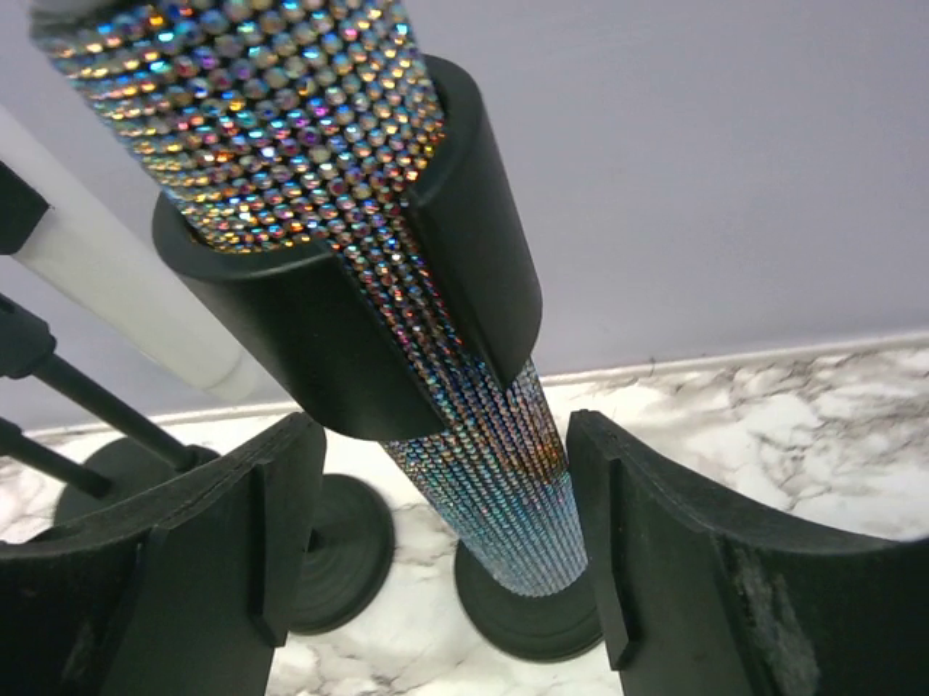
Locate the glittery rhinestone microphone in 3D relative to the camera. Output x, y, z in cm, where the axes are x right, y down, z forward.
Answer:
[-1.9, -2.4, 6.0]
Please state where the glitter mic is relative to the camera as three numbers (x, y, z) in cm, using axes x right, y down, z forward.
Answer:
[-1.5, -1.6, 6.6]
